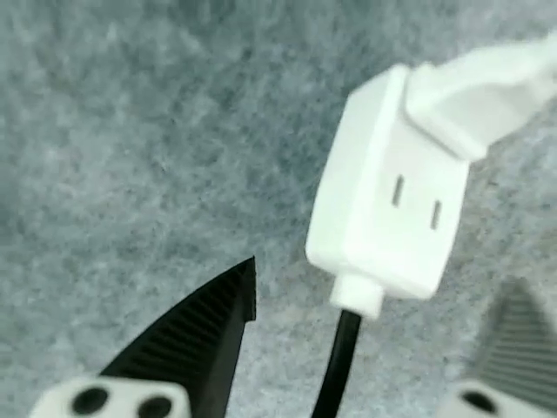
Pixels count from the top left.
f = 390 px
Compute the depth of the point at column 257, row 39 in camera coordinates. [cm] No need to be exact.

9

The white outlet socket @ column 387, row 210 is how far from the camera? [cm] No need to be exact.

9

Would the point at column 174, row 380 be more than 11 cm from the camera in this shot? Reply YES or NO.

NO

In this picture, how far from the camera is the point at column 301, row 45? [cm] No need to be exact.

9

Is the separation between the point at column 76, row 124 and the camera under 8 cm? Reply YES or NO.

NO

